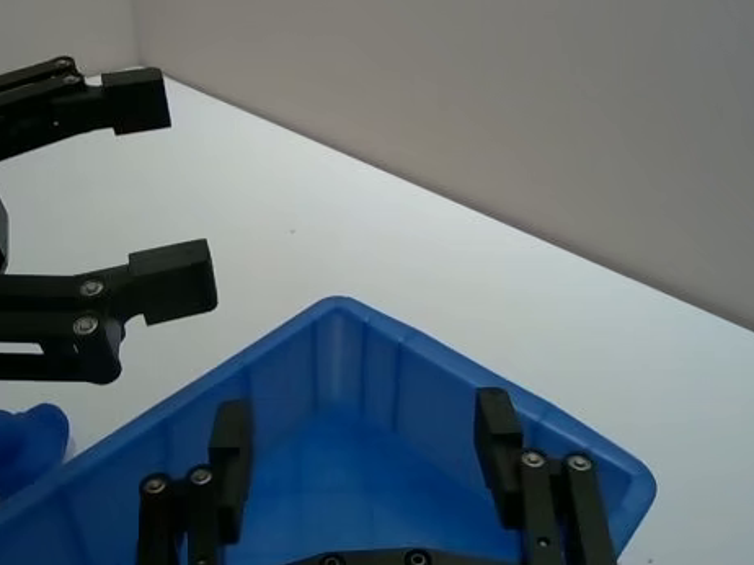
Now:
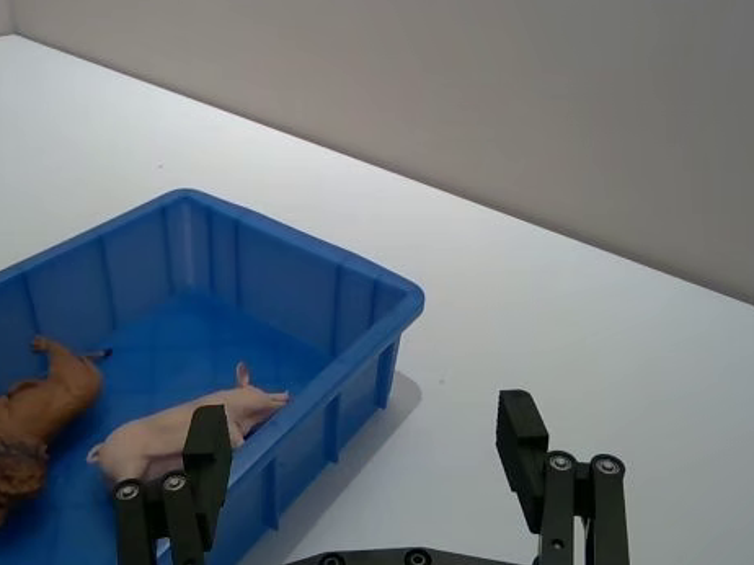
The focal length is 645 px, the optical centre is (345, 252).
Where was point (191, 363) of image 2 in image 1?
[343, 512]
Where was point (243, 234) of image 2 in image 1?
[408, 359]
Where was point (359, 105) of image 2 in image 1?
[517, 166]
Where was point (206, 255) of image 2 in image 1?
[359, 372]
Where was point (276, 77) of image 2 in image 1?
[419, 129]
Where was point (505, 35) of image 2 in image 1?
[716, 100]
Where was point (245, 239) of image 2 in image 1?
[410, 366]
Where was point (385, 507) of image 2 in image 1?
out of view
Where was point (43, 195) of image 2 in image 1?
hidden
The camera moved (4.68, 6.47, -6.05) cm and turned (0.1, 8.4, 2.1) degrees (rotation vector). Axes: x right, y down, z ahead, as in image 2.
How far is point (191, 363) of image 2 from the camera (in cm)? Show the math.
Same point in image 1: (343, 512)
Lens distortion: small
Corrected for the turn = (343, 512) rotated by (-0.1, -8.4, -2.1) degrees = (257, 518)
Disparity in y = 518 − 363 = 155 px
Pixels from centre = 518 − 252 = 266 px
Depth = (focal length × move down − pixels from centre × move ahead) ÷ disparity = (645 × 6.47 − 266 × (-6.05)) ÷ 155 = (4173.15 − (-1609.3)) ÷ 155 = 5782.45 ÷ 155 = 37.3 cm
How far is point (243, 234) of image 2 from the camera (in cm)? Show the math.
Same point in image 1: (408, 359)
Lens distortion: small
Corrected for the turn = (408, 359) rotated by (-0.1, -8.4, -2.1) degrees = (317, 359)
Disparity in y = 359 − 234 = 125 px
Pixels from centre = 359 − 252 = 107 px
Depth = (focal length × move down − pixels from centre × move ahead) ÷ disparity = (645 × 6.47 − 107 × (-6.05)) ÷ 125 = (4173.15 − (-647.35)) ÷ 125 = 4820.5 ÷ 125 = 38.6 cm
